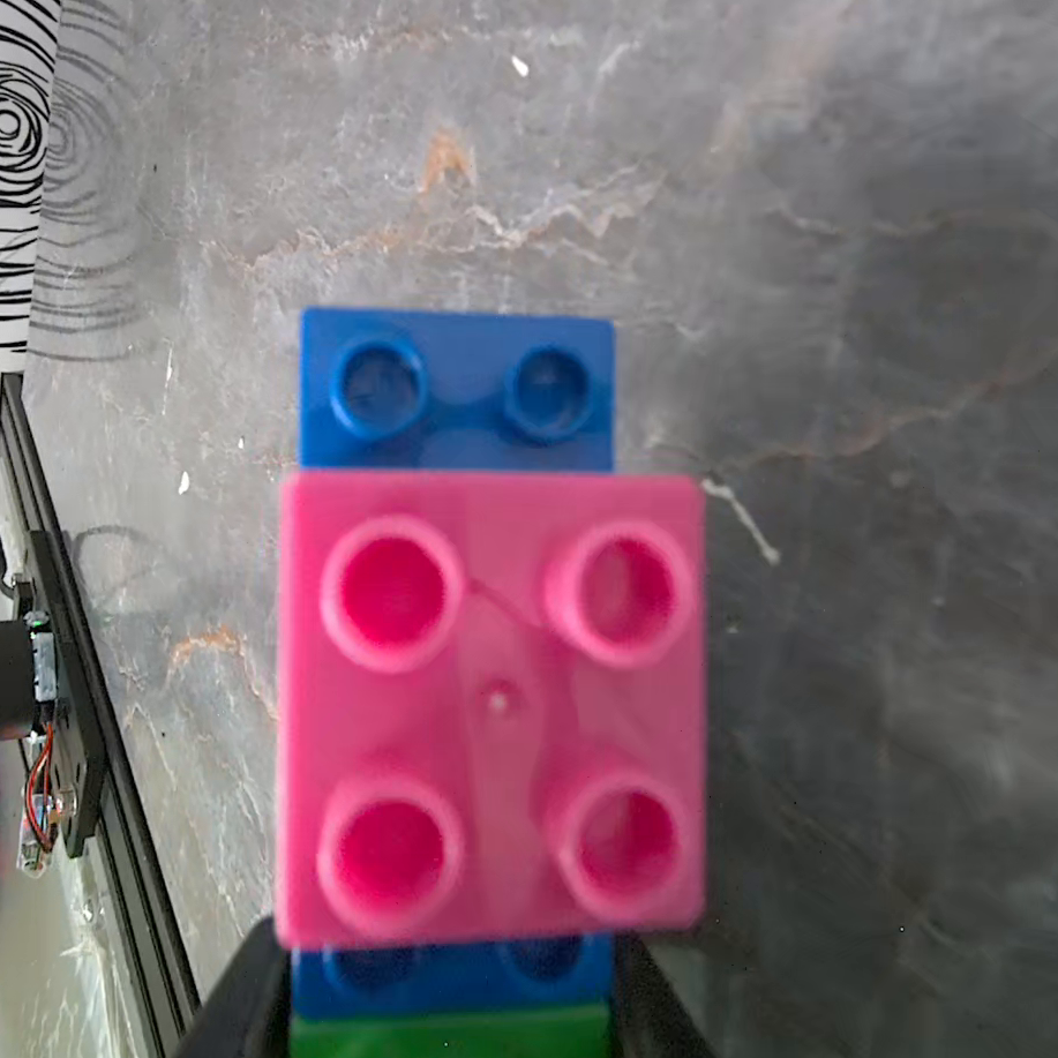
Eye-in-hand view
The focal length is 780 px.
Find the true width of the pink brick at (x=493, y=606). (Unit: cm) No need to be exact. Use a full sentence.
In reality, the pink brick at (x=493, y=606) is 4 centimeters wide.
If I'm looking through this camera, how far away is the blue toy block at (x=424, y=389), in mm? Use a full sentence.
The distance from the camera to the blue toy block at (x=424, y=389) is 77 millimeters.
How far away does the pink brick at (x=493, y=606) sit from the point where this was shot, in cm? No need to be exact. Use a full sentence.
The pink brick at (x=493, y=606) is at a depth of 7 centimeters.
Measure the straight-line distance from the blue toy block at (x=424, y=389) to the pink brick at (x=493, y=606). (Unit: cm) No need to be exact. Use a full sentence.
Measured in 3D, the distance from the blue toy block at (x=424, y=389) to the pink brick at (x=493, y=606) is 2 centimeters.
